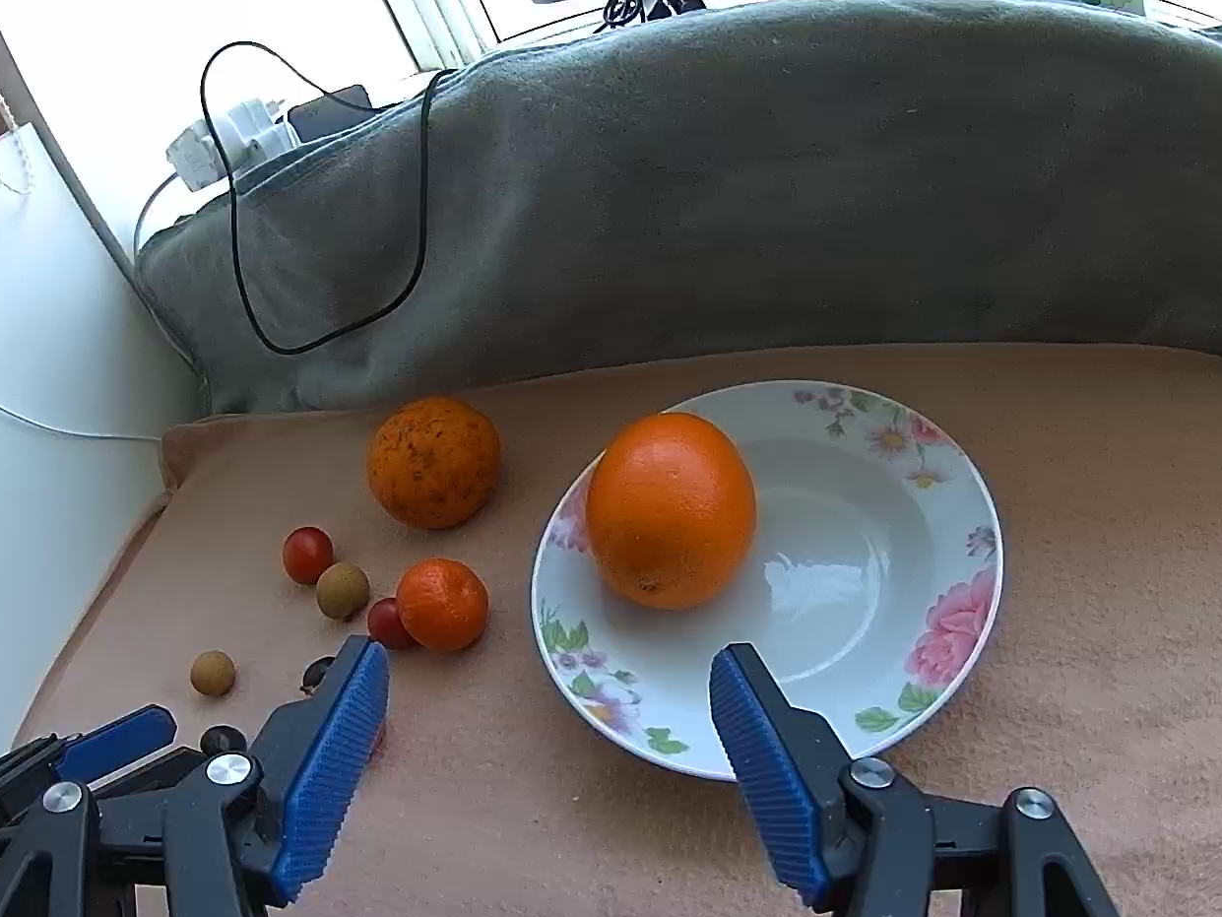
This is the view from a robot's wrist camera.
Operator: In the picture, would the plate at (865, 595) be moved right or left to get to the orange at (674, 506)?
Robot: left
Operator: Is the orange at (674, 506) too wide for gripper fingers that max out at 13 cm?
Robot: no
